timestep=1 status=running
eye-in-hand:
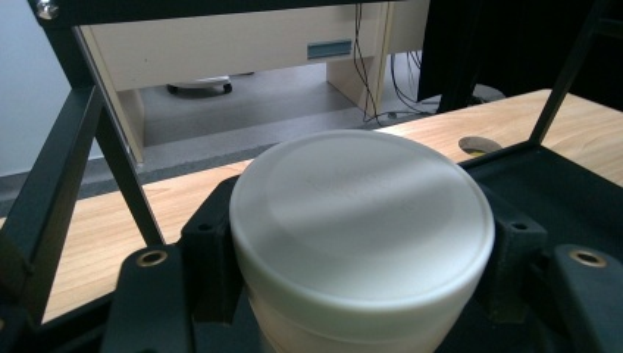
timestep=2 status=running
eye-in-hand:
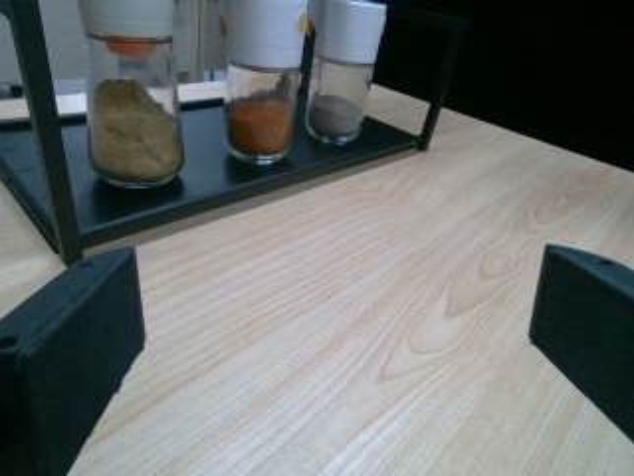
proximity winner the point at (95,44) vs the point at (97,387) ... The point at (97,387)
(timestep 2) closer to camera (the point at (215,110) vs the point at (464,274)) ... The point at (464,274)
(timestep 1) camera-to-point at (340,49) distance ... 5.3 feet
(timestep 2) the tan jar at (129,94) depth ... 1.0 feet
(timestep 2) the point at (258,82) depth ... 1.2 feet
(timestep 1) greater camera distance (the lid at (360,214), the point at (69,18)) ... The point at (69,18)
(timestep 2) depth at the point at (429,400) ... 0.7 feet
